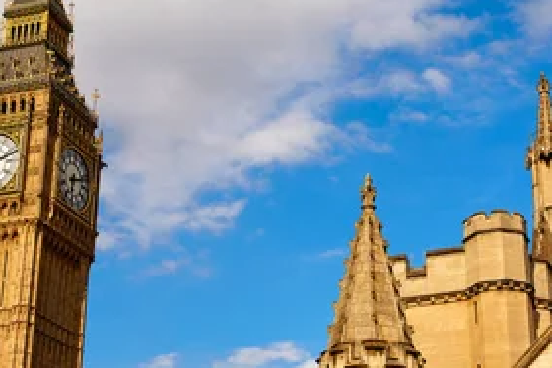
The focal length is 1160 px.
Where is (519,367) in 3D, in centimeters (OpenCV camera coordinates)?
(492, 371, 2308)

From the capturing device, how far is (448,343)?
1277 inches

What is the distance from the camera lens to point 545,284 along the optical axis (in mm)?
33113

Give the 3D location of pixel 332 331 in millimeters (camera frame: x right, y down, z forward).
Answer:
(1151, 3025, 23549)

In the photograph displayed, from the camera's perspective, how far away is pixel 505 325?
103ft

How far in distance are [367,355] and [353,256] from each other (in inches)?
99.5

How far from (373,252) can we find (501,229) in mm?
8983

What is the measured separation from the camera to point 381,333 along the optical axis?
22.8 m

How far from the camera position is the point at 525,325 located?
103 ft

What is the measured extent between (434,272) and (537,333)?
343 cm

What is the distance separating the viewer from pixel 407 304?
109ft

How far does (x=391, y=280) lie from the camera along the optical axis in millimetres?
23887

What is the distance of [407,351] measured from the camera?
2283 cm

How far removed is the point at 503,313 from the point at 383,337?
9.62 m

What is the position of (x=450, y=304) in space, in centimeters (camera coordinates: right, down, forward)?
(499, 344, 3281)

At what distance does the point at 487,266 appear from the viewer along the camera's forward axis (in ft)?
105
